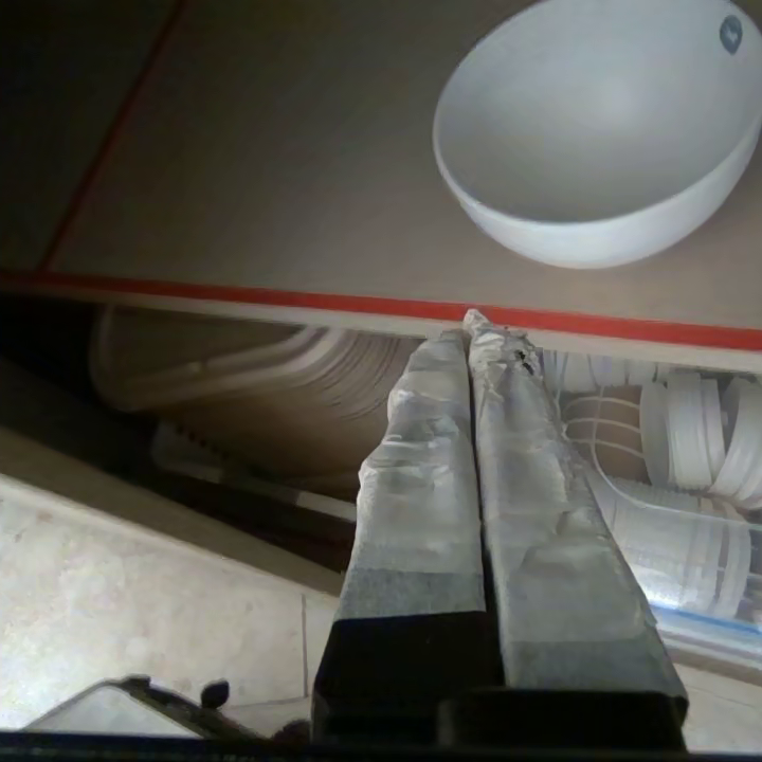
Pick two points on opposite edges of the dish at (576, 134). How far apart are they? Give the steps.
Actual size ≈ 11.3 cm
Edge pixels: (433, 134), (759, 134)
Size in pixels = 759 - 433 = 326 px
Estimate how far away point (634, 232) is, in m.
0.22
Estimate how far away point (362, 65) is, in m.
0.39
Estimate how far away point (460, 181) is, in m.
0.25
